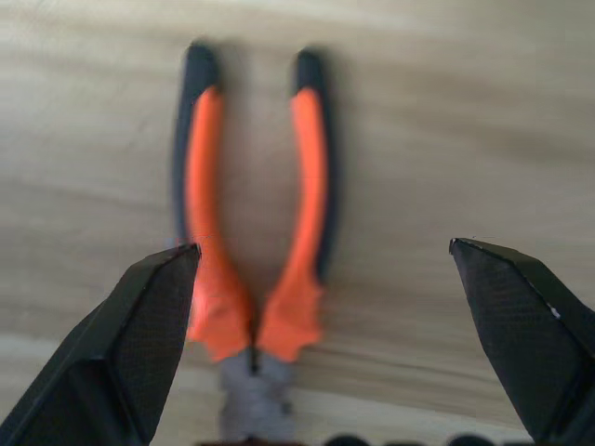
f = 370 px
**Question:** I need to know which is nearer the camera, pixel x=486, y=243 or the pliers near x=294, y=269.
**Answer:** pixel x=486, y=243

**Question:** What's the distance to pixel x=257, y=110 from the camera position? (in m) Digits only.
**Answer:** 0.133

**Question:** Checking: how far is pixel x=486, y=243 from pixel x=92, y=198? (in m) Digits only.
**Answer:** 0.130

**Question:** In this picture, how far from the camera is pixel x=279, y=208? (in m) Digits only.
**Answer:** 0.135

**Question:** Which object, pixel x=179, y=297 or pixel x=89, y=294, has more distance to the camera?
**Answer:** pixel x=89, y=294

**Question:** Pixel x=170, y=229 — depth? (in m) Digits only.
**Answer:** 0.135

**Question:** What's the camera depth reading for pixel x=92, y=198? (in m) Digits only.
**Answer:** 0.134

